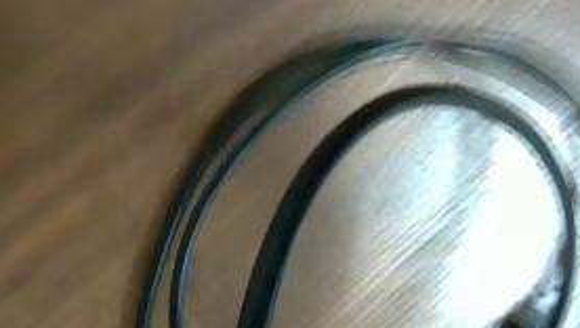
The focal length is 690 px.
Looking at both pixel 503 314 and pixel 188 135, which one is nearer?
pixel 188 135

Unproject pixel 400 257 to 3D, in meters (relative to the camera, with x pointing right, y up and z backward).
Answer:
(0.030, -0.026, -0.192)

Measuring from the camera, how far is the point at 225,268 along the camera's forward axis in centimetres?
17.5

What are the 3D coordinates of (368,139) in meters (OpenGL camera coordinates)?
(0.020, 0.006, -0.185)

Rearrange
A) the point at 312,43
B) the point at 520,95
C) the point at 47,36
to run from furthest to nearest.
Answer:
1. the point at 520,95
2. the point at 312,43
3. the point at 47,36

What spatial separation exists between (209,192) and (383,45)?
6.0 cm

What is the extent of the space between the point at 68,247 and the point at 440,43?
0.111 meters

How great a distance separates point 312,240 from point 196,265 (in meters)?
0.032

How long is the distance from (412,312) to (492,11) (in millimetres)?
85

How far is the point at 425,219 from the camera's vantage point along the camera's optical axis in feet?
0.634

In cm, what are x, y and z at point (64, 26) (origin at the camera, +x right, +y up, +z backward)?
(-5.2, 3.1, -15.7)

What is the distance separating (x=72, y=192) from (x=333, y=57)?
0.242ft

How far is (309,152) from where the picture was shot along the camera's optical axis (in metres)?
0.180

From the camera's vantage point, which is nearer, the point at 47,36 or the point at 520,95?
the point at 47,36

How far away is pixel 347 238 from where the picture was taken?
18.6 centimetres

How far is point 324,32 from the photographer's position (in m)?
0.179

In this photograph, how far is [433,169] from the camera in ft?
0.632

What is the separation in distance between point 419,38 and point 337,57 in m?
0.024

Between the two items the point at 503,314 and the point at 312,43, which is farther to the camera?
the point at 503,314

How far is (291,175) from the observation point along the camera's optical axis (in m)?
0.179

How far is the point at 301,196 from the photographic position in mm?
178

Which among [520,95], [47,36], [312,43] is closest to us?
[47,36]

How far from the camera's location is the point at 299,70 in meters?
0.177
